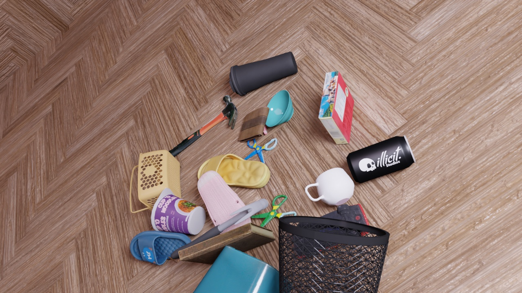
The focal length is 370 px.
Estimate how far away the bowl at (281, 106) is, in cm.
114.3
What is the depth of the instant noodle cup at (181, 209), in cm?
110.9
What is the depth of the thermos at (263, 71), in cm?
124.8
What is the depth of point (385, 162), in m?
0.87
